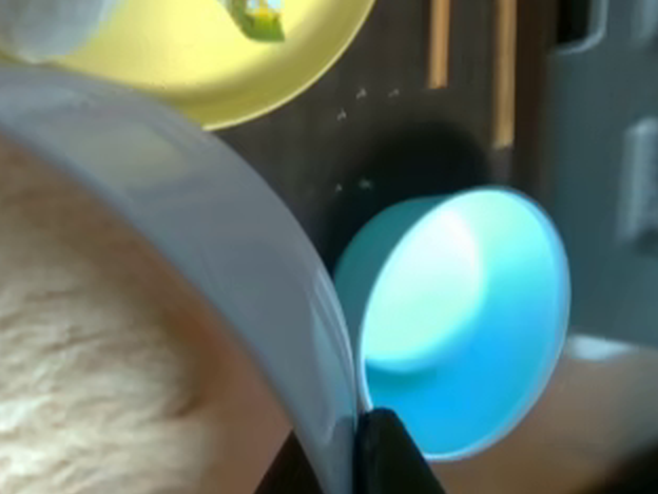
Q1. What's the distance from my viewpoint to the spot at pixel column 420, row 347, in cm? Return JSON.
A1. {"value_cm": 34.5}

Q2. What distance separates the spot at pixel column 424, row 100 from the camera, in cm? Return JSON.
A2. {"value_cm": 31.5}

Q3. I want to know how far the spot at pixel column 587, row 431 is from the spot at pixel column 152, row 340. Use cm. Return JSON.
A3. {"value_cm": 38.2}

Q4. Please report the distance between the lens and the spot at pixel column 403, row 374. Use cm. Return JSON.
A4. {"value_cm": 33.8}

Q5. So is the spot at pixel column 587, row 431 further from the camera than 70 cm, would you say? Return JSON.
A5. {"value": false}

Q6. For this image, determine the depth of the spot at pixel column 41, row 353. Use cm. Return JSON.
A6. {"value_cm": 13.1}

